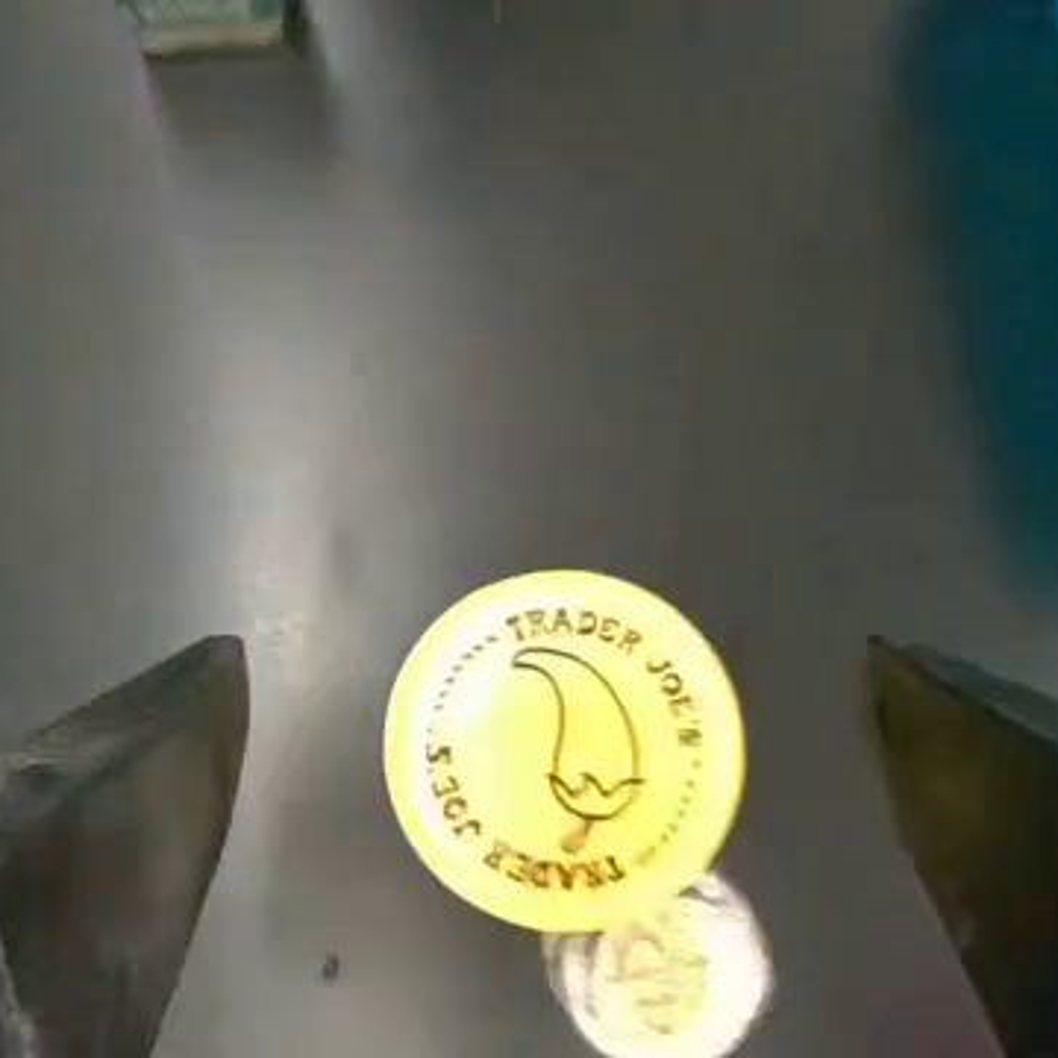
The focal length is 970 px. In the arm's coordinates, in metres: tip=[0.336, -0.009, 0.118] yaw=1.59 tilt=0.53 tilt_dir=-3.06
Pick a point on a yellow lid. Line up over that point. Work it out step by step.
Yellow lid: pixel (565, 739)
Where the gripper would land: (572, 691)
Error right in the image ~ -0.001 m
Error up in the image ~ -0.006 m
Image right, in the arm's axes = (cos(yaw), sin(yaw)) = (cos(1.59), sin(1.59)) = (-0.019, 1.000)
Image up, in the arm's axes = (-sin(yaw), cos(yaw)) = (-1.000, -0.019)
Move = error right * image right + error up * image up = -0.001 * (-0.019, 1.000) + (-0.006) * (-1.000, -0.019) = (0.006, -0.001) m
Target = tip + move = (0.336, -0.009) + (0.006, -0.001) = (0.342, -0.010) m
Distance to move = sqrt(0.006**2 + (-0.001)**2) = 0.006 m
Lined up to begin with (within 0.02 m)? 0.006 < 0.02, so yes
